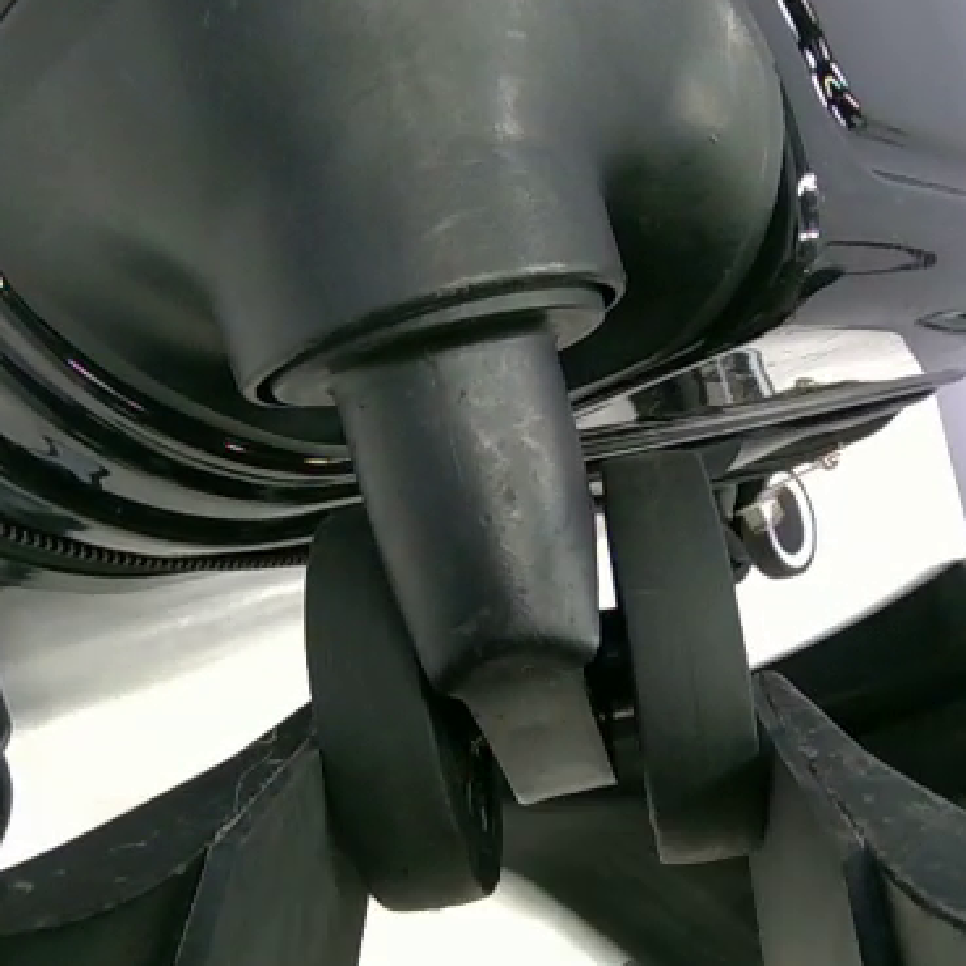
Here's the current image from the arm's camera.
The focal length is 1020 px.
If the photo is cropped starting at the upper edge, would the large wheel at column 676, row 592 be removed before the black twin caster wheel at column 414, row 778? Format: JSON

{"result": "yes"}

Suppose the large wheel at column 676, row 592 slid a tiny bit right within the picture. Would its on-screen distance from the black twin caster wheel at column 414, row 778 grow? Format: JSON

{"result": "yes"}

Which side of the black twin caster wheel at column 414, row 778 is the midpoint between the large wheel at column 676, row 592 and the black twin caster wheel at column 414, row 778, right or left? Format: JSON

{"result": "right"}

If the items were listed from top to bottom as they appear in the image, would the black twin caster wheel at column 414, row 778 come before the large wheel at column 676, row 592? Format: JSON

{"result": "no"}

